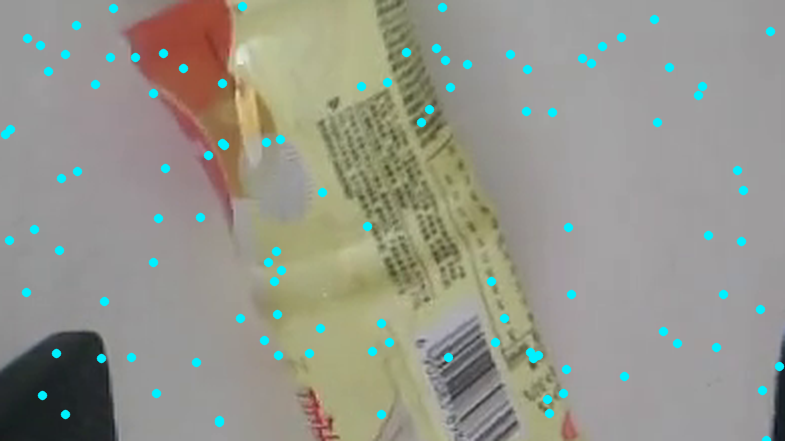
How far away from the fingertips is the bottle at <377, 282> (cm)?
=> 9.5
